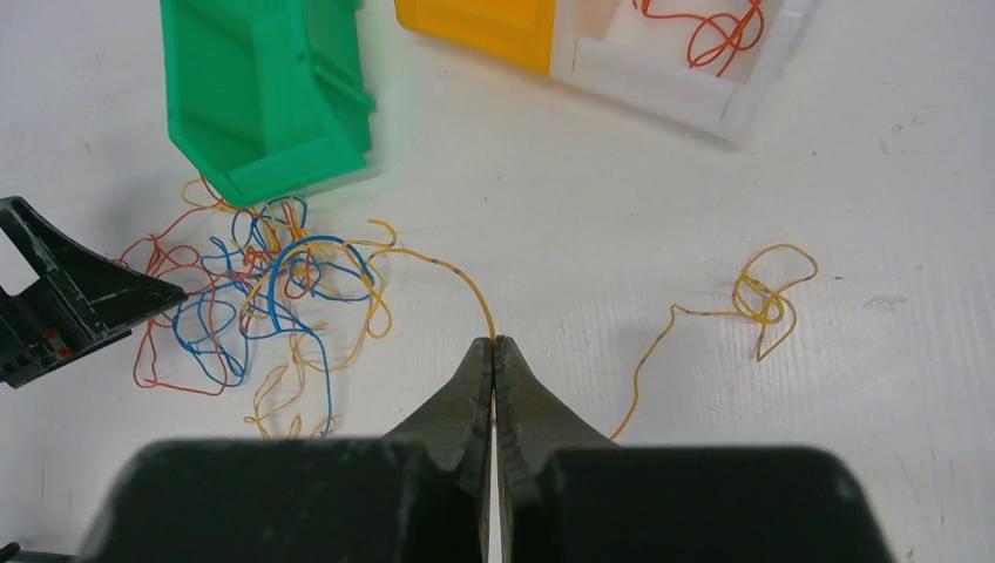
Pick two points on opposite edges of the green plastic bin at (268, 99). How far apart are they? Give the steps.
Actual size: about 13.6 cm
Edge pixels: (167, 105), (366, 93)
Size in the image = sqrt((366 - 167)^2 + (105 - 93)^2) = 199 px
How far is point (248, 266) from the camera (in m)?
0.415
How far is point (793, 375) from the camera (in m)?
0.274
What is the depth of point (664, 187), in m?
0.308
